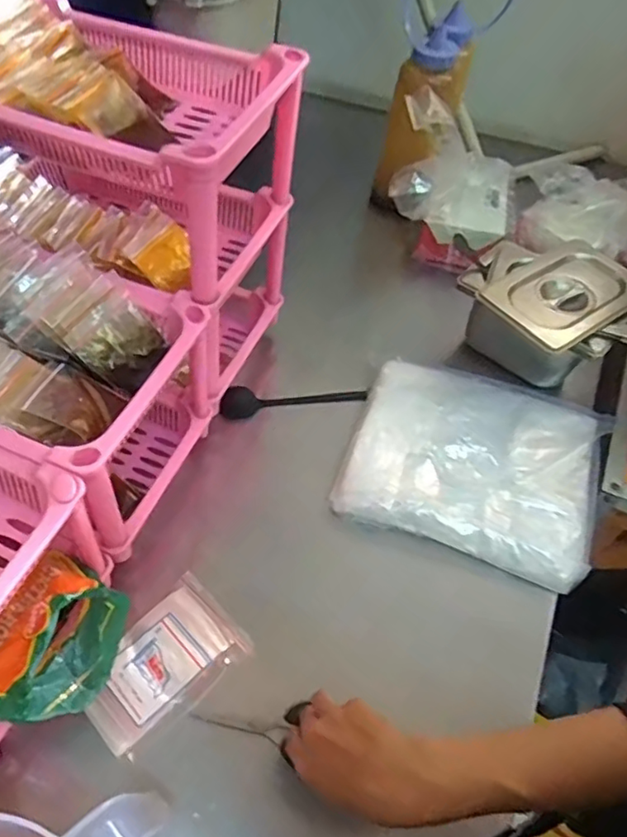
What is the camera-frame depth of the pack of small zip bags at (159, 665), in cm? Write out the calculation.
Edges: (94, 729), (221, 609)
True size across the view ≈ 15.8 cm
Size in pixels = √((221 − 94)² + (729 − 609)²) = 175 px
Focal length ≈ 590 px
Distance from the camera = focal length × true size / size in pixels = 590 × 15.8 / 175 = 53.3 cm
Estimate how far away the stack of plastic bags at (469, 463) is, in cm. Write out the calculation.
Edges: (358, 424), (595, 511)
True size across the view ≈ 28.0 cm
Size in pixels = √((595 − 358)² + (511 − 424)²) = 252 px
Distance from the camera = focal length × true size / size in pixels = 590 × 28.0 / 252 = 65.6 cm
